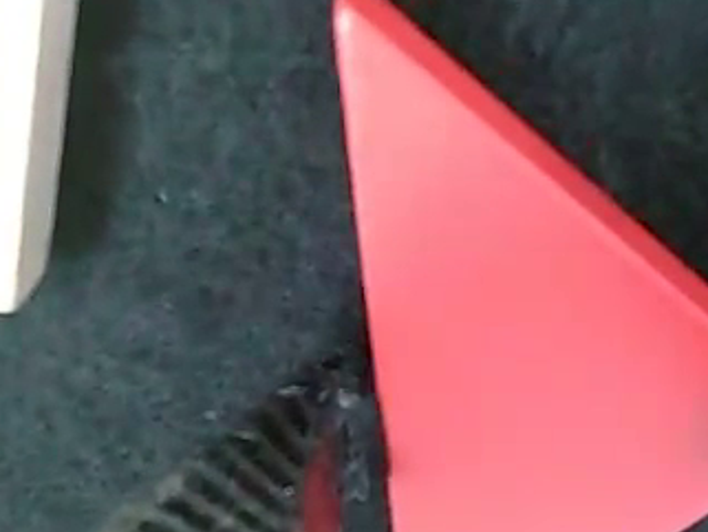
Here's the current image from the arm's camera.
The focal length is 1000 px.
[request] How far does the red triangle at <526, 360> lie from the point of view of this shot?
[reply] 10.5 cm
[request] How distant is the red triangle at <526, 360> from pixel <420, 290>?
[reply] 1.4 cm
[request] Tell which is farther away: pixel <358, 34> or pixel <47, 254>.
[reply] pixel <47, 254>
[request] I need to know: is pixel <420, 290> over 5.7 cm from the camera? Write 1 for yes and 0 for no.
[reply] 1
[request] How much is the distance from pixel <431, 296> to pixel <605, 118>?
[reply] 2.5 cm
